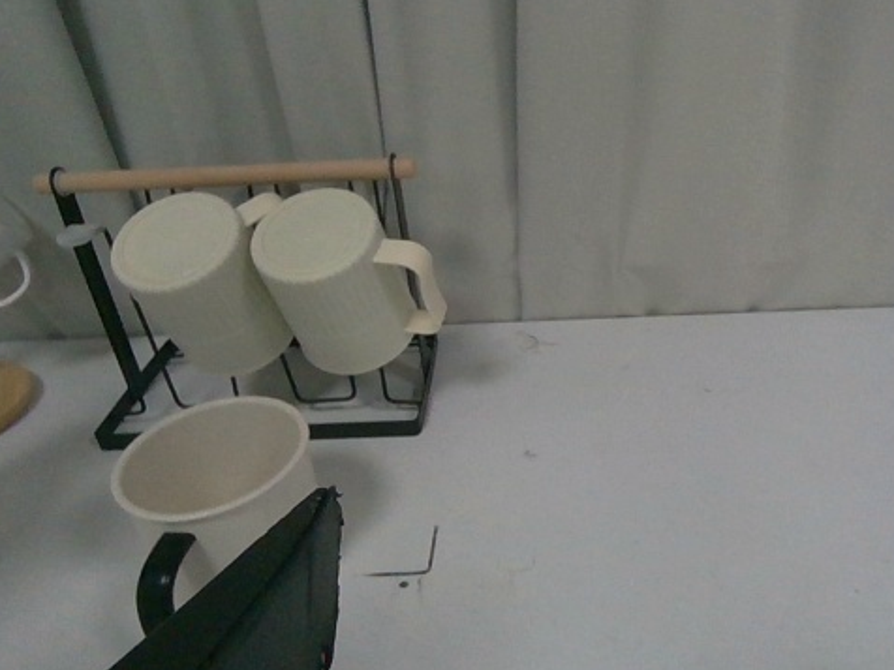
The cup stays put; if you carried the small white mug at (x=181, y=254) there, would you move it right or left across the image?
right
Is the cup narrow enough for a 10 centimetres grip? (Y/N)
Y
